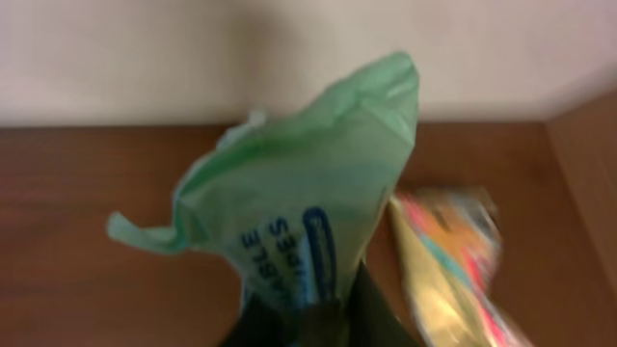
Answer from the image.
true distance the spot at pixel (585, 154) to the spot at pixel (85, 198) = 643 millimetres
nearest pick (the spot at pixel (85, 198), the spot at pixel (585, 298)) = the spot at pixel (85, 198)
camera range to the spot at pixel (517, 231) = 401 millimetres
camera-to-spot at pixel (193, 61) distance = 200 millimetres
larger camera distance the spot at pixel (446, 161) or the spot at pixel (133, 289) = the spot at pixel (446, 161)
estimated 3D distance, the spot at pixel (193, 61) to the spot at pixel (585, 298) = 543 millimetres
